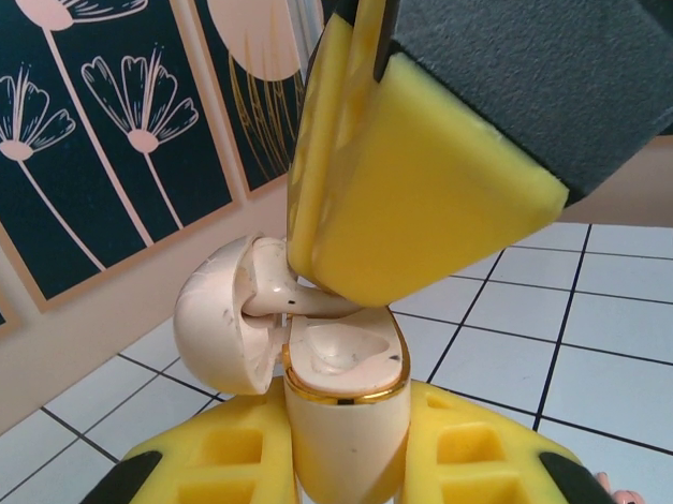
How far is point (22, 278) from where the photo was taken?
0.470m

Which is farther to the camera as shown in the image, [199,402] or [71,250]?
[71,250]

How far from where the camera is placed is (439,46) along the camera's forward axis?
55mm

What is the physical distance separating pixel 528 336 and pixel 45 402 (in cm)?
55.8

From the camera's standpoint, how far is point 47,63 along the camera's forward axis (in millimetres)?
471

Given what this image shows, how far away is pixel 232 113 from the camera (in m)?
0.692

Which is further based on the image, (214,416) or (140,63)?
(140,63)

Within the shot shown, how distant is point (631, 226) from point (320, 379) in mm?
682

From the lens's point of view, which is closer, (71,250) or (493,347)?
(493,347)

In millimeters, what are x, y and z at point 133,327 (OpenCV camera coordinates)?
(-279, 104, 581)

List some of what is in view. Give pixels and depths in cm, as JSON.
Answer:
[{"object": "open charging case", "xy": [344, 389], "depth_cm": 6.4}, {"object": "worktop", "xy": [628, 358], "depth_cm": 38.8}]

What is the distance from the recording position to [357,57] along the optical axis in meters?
0.074

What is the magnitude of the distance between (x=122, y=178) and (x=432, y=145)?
0.581 metres

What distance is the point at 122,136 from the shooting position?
54.8 cm

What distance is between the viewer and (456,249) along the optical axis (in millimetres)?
66

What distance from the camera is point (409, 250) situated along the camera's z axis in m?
0.068

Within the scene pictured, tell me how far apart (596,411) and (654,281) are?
0.735 feet

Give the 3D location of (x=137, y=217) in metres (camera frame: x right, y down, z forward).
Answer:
(-0.270, -0.047, 0.575)
